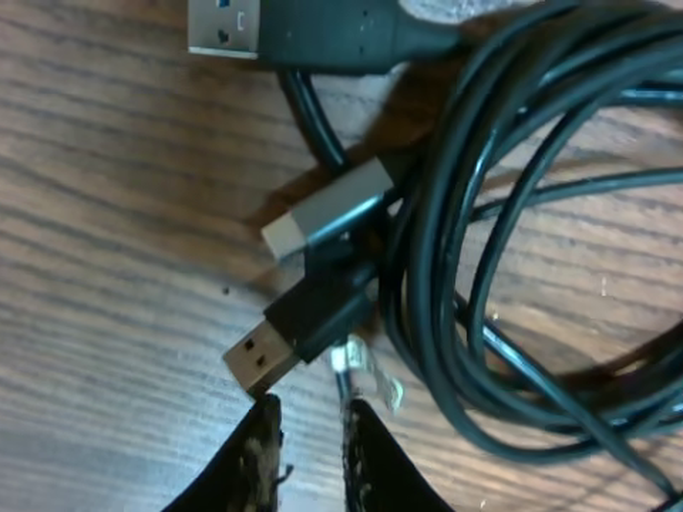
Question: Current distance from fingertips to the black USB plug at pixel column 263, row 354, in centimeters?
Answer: 1.7 centimeters

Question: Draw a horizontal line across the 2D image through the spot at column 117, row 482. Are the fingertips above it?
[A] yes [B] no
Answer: A

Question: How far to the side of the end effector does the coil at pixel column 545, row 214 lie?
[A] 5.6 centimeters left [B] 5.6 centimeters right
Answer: B

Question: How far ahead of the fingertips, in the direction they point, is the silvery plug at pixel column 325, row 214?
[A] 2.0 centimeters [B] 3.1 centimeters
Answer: A

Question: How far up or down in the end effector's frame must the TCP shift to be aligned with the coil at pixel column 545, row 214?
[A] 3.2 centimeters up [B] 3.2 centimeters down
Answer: A

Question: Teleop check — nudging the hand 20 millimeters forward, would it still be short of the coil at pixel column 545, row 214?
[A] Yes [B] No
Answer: A

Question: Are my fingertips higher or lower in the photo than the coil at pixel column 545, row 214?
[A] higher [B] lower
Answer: B

